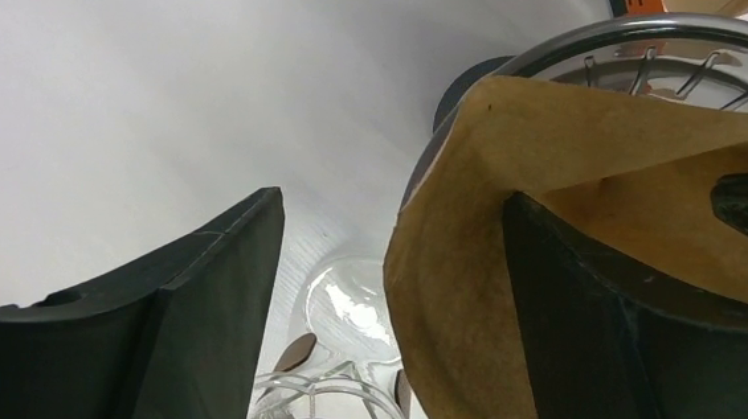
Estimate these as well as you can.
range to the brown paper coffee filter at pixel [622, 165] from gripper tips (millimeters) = 63
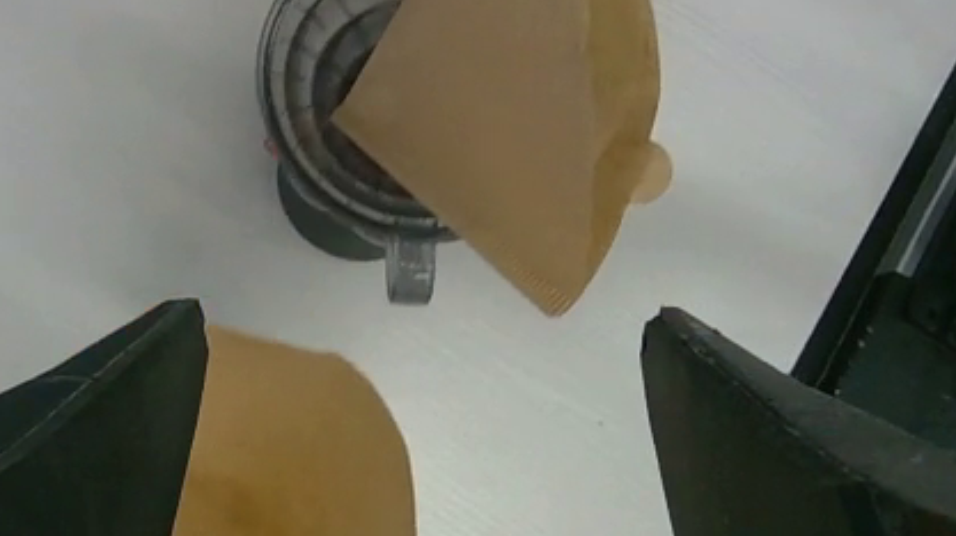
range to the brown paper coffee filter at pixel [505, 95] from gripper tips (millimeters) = 120
